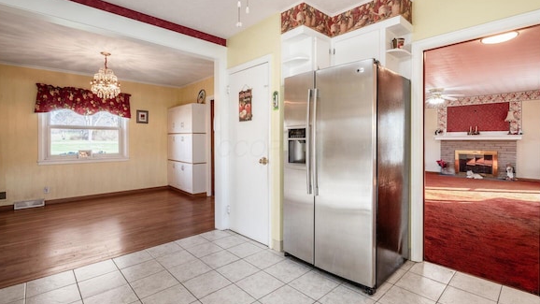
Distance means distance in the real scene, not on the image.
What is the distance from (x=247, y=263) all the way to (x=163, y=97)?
5103 millimetres

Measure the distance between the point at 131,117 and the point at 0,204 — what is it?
8.57ft

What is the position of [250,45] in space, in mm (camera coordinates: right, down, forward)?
(-232, -1309, 3205)

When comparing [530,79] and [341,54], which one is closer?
[341,54]

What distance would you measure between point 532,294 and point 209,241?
2968mm

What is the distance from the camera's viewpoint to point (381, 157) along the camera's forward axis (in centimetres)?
211

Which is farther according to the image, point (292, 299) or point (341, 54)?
point (341, 54)

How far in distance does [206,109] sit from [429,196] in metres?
5.07

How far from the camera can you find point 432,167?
920 centimetres

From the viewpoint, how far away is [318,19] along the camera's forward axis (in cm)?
273

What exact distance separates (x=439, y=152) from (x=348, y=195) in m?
8.55

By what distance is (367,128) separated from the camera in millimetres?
2006

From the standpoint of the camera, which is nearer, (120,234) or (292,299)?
(292,299)

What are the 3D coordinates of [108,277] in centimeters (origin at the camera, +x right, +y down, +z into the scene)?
(-142, 110, 237)

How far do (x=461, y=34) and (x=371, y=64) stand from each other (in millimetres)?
969

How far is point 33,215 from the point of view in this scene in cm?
431

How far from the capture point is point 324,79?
7.46 feet

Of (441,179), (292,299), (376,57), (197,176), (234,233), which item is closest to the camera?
(292,299)

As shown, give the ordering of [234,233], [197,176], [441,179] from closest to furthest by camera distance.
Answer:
[234,233] → [197,176] → [441,179]

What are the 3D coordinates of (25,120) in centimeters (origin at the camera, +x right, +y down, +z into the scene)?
(-438, -58, 481)

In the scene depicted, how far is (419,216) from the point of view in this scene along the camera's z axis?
252cm

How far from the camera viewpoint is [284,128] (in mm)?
2613

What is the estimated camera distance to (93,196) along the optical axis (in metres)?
5.50
